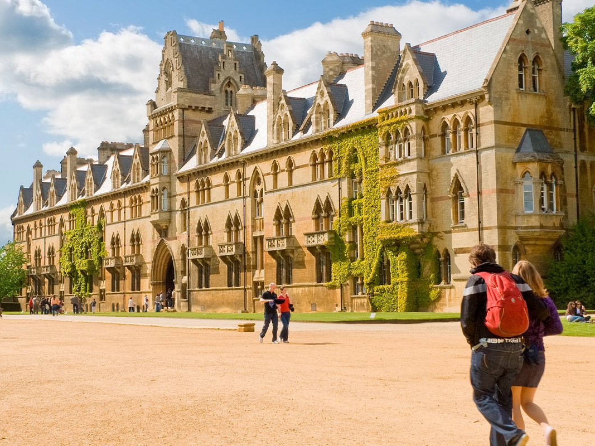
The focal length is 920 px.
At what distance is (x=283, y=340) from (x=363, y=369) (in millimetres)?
8917

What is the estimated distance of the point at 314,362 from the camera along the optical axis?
19708 millimetres

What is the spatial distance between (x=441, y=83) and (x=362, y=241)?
31.1ft

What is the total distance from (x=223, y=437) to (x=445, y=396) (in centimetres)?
454

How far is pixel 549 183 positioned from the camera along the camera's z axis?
142ft

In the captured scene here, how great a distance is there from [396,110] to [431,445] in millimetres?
37990

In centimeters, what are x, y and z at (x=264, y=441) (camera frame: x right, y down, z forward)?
(-38, 246, 1038)

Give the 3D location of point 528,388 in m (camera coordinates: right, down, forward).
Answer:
(2.31, 1.66, 9.32)

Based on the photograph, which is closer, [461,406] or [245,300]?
[461,406]

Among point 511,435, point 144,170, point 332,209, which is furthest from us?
point 144,170

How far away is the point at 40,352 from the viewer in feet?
78.8

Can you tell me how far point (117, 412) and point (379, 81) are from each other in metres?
40.0

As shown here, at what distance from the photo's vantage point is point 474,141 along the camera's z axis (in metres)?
43.6

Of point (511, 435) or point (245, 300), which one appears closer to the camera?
point (511, 435)

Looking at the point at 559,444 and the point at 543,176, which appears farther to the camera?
the point at 543,176

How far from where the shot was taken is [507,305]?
859 centimetres

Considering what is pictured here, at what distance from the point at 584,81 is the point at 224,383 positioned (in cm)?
3130

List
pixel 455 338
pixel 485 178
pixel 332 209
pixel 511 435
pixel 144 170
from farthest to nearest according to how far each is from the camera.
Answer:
pixel 144 170 → pixel 332 209 → pixel 485 178 → pixel 455 338 → pixel 511 435

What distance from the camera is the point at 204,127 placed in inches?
2557

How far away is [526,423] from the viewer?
39.0 ft

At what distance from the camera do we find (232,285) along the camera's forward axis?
61.6 metres

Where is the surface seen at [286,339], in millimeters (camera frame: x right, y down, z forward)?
(-322, 3359, 26581)

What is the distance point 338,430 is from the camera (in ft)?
36.1
